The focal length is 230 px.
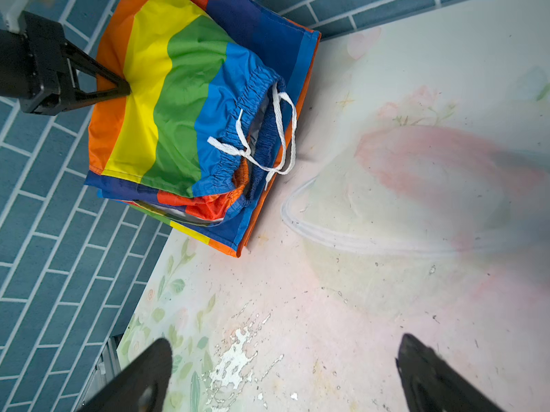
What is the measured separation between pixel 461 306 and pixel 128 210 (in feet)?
1.979

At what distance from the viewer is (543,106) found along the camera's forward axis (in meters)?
0.193

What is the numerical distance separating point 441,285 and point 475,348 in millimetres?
46

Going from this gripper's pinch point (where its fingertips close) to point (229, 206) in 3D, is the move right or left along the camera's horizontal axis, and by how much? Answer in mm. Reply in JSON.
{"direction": "left", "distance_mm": 63}

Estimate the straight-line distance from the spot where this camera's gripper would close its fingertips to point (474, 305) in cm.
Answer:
17.7

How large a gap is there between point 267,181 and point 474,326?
26.1 cm

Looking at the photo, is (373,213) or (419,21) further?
(419,21)

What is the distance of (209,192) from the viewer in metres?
0.302

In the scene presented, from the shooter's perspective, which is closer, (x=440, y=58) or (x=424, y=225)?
(x=424, y=225)

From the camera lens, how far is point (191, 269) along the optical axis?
1.443ft

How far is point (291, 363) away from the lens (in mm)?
255

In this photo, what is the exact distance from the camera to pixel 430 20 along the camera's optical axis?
29.4 cm

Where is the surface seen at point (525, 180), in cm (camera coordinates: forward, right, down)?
(18.3, 20.2, -2.0)

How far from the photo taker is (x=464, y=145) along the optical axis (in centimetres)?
22.0

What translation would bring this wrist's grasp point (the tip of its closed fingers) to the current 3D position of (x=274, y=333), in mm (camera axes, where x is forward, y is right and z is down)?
(189, -2, 94)

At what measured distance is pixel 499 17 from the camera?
0.241m

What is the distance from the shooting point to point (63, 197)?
18.09 inches

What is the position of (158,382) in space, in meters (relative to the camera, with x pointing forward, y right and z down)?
(0.080, -0.041, 0.058)

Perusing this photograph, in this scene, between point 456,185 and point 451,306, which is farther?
point 456,185

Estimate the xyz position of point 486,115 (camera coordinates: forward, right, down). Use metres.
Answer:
(0.217, 0.200, -0.081)

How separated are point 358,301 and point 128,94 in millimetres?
363

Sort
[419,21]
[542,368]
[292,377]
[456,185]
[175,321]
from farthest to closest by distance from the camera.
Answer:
[175,321] > [419,21] > [292,377] > [456,185] > [542,368]

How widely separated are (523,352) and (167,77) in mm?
415

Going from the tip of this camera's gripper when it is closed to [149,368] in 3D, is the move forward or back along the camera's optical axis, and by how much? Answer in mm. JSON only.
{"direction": "back", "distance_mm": 18}

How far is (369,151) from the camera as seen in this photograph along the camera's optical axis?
0.283 meters

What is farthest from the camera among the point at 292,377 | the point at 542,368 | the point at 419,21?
the point at 419,21

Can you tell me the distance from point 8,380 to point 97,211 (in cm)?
35.3
